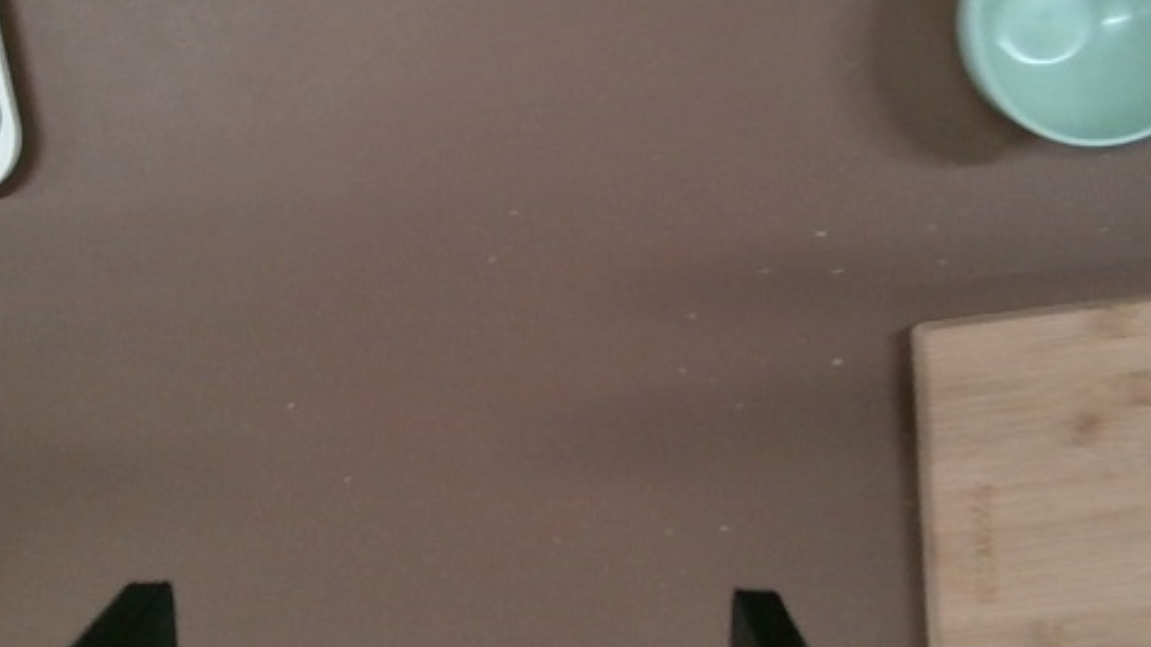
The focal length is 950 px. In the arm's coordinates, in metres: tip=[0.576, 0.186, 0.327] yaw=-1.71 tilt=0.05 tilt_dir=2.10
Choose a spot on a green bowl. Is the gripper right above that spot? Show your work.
Green bowl: pixel (1108, 3)
Going straight down, the gripper lands at: (521, 291)
Gap right in the picture: about 0.280 m
Gap up in the picture: about 0.141 m
Picture right, in the arm's axes = (cos(yaw), sin(yaw)) = (cos(-1.71), sin(-1.71)) = (-0.139, -0.990)
Picture up, in the arm's axes = (-sin(yaw), cos(yaw)) = (0.990, -0.139)
Move = gap right * picture right + gap up * picture up = 0.280 * (-0.139, -0.990) + 0.141 * (0.990, -0.139) = (0.101, -0.297) m
Goal = tip + move = (0.576, 0.186) + (0.101, -0.297) = (0.677, -0.111) m
Distance to move = sqrt(0.101^2 + (-0.297)^2) = 0.314 m
Lined up (within 0.02 m)? 0.314 >= 0.02, so no
